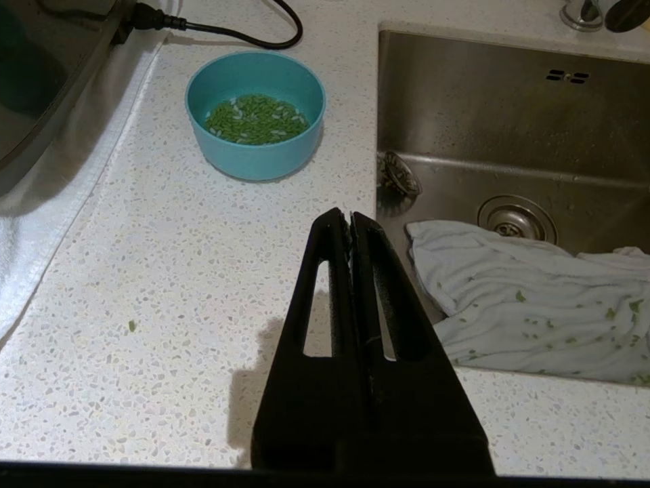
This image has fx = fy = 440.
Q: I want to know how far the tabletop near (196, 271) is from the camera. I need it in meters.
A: 0.304 m
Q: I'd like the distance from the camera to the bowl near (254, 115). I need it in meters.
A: 0.373 m
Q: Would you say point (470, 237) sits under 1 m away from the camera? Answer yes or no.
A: yes
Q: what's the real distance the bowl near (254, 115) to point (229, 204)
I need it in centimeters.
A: 8.9 cm
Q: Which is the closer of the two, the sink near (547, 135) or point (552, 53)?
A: point (552, 53)
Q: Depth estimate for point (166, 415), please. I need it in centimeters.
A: 25.1 cm
